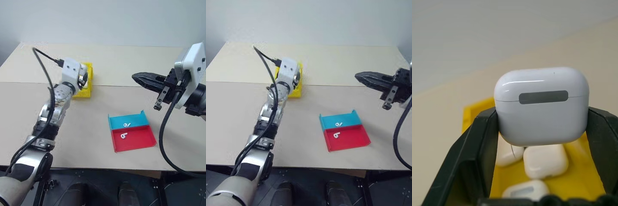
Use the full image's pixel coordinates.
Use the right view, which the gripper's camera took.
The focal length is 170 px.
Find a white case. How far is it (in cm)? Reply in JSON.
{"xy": [541, 107], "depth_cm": 8.5}
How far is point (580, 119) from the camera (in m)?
0.087
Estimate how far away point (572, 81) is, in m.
0.082
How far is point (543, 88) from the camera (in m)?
0.082
